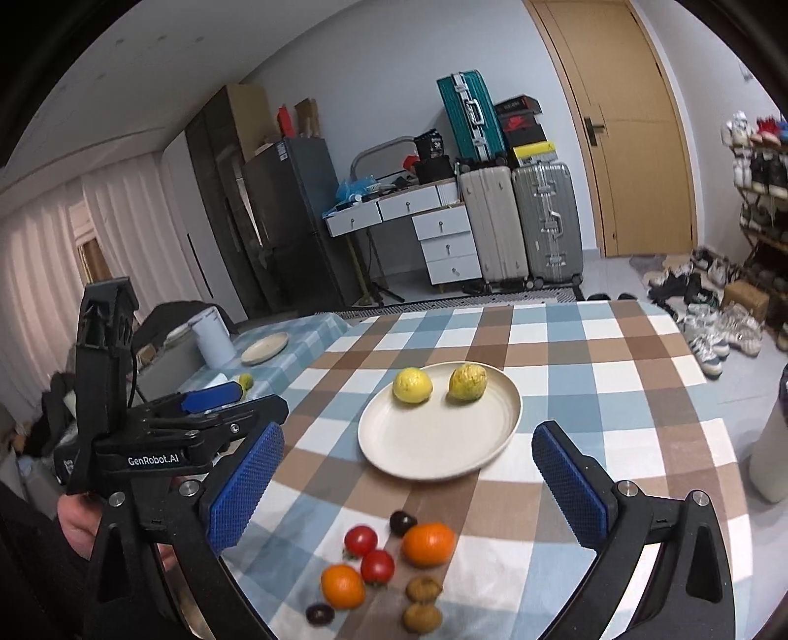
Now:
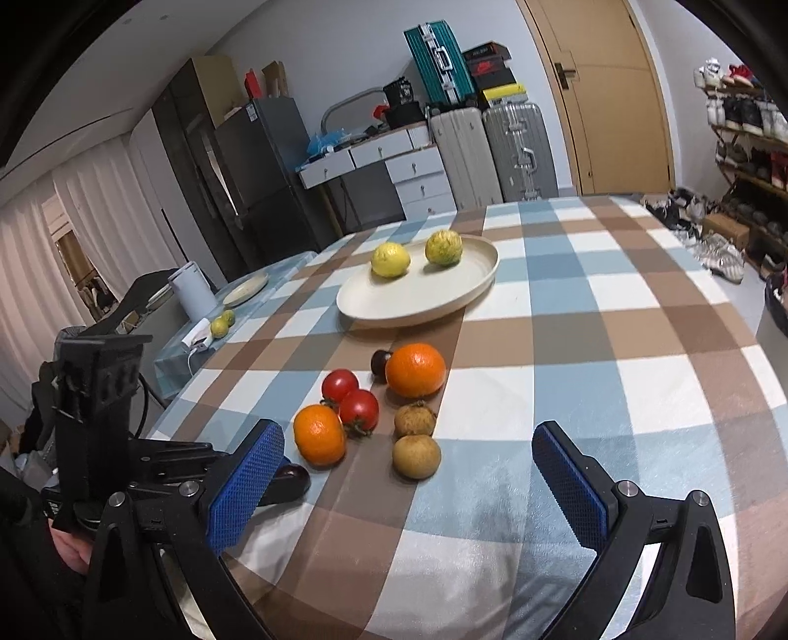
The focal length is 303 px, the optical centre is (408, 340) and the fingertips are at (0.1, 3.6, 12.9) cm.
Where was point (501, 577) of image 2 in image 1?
out of view
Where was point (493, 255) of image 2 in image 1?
[515, 397]
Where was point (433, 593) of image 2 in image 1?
out of view
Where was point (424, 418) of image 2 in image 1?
[432, 592]
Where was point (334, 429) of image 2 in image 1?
[356, 587]
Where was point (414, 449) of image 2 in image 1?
[421, 618]
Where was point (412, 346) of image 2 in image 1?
[429, 526]
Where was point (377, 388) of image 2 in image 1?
[393, 542]
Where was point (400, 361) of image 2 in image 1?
[416, 541]
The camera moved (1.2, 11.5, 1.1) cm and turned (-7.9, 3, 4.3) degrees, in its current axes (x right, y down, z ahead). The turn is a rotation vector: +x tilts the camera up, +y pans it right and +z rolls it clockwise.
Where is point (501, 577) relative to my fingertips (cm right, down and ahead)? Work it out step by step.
Same point in image 1: out of view, so can't triangulate
Depth by eye ≈ 10.9 cm
Right of the camera ≈ 4.6 cm
Down from the camera ≈ 11.7 cm
Offset = (right, down, depth) − fingertips = (4.6, 11.7, 10.9) − (0.1, 3.6, 12.9) = (4.5, 8.1, -2.0) cm
Would closing now pinch that exact spot? no
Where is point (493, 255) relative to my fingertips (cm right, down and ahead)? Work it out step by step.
Same point in image 1: (515, 397)
Lens distortion: too large to triangulate
Depth by eye ≈ 33.4 cm
Right of the camera ≈ 10.0 cm
Down from the camera ≈ -9.9 cm
Offset = (right, down, depth) − fingertips = (10.0, -9.9, 33.4) − (0.1, 3.6, 12.9) = (9.9, -13.5, 20.5) cm
Would closing now pinch that exact spot? no
